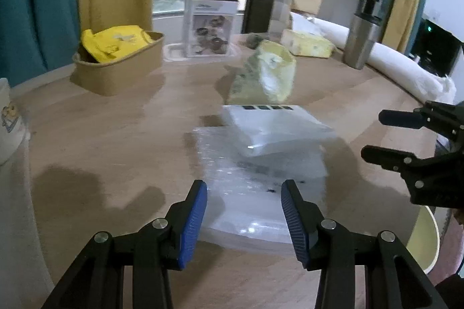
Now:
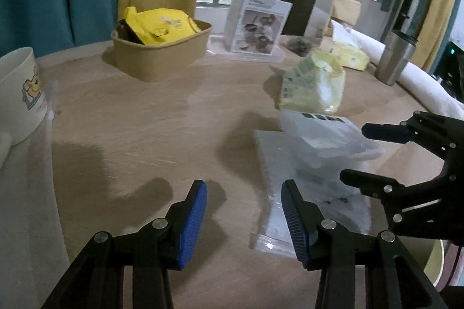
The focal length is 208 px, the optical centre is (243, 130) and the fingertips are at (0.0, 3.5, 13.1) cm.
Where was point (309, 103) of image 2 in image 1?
[253, 95]
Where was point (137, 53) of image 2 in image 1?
[95, 72]
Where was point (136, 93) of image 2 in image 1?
[98, 107]
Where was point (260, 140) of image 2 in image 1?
[199, 137]
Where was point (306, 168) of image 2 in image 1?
[244, 158]
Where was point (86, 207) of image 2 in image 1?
[60, 211]
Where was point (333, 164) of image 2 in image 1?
[280, 152]
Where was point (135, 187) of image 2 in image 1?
[98, 191]
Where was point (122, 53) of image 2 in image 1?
[84, 73]
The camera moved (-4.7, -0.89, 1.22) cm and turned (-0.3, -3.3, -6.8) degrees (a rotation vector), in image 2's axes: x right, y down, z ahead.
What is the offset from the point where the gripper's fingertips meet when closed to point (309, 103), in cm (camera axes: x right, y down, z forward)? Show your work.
Same point in image 1: (253, 95)
Lens distortion: small
With the camera's turn undone = (253, 95) rotated by (0.3, 3.3, 6.8) degrees = (269, 96)
Shift in x = 269 − 309 = -40 px
Pixels from centre = 269 − 243 = 26 px
Depth = (focal length × move right − pixels from centre × move ahead) ÷ shift = (208 × (-4.7) − 26 × 1.22) ÷ (-40) = (-977.6 − 31.72) ÷ (-40) = -1009.32 ÷ (-40) = 25.2 cm
Right of the camera ≈ 8.2 cm
Down from the camera ≈ -3.4 cm
Offset = (right, down, depth) − fingertips = (8.2, -3.4, 25.2) − (0.0, 3.5, 13.1) = (8.2, -6.9, 12.1) cm
Between the fingers? no
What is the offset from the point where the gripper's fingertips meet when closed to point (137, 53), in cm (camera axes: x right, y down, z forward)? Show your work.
Same point in image 1: (95, 72)
Lens distortion: too large to triangulate
Depth by eye ≈ 22.7 cm
Right of the camera ≈ -13.6 cm
Down from the camera ≈ -9.8 cm
Offset = (right, down, depth) − fingertips = (-13.6, -9.8, 22.7) − (0.0, 3.5, 13.1) = (-13.6, -13.3, 9.6) cm
Between the fingers? no
